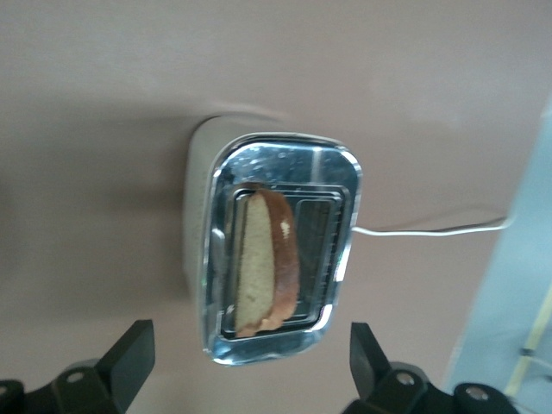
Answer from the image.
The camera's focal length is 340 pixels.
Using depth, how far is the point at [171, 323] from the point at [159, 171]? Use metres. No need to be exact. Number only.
0.24
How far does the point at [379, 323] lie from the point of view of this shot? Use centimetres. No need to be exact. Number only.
69
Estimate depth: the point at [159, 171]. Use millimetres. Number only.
439
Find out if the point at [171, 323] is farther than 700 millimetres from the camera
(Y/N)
N.
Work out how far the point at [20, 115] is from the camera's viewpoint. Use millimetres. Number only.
367
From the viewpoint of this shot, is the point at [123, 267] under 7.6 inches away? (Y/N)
N.
